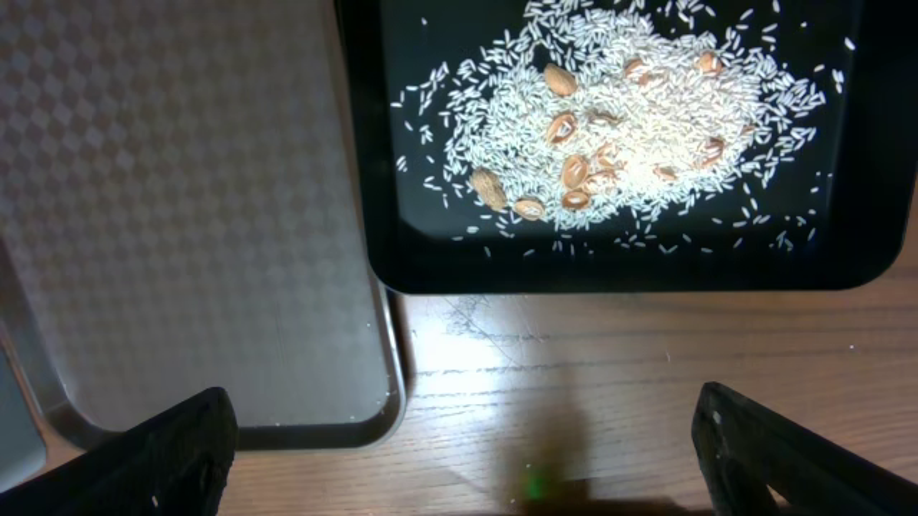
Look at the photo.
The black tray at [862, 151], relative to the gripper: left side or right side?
Right

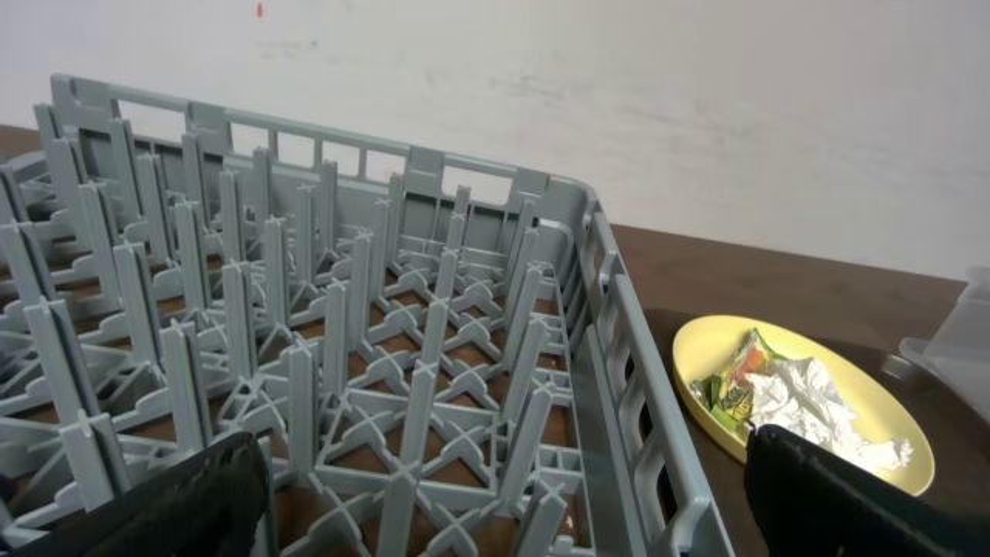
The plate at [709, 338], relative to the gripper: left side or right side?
Right

